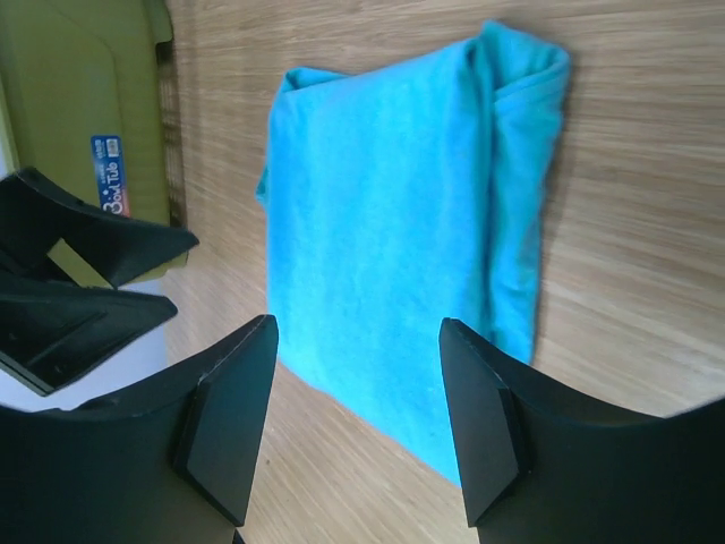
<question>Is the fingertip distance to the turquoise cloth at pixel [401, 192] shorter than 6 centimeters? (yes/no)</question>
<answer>No.</answer>
